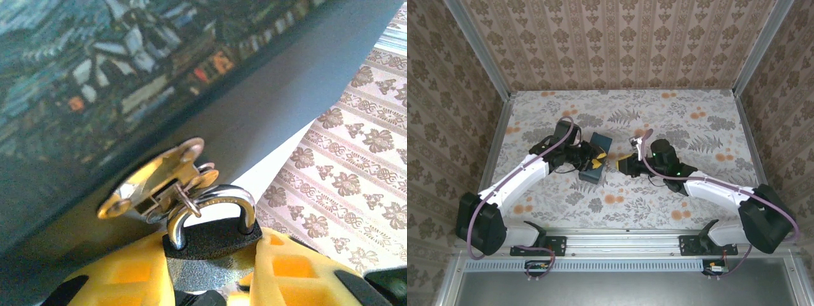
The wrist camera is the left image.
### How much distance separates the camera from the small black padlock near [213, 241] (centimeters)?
7.9

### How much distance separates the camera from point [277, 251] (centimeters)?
7.4

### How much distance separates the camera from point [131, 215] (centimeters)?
6.6

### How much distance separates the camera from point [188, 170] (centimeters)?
6.5

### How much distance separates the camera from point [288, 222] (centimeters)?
71.6

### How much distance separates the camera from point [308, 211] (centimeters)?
69.7

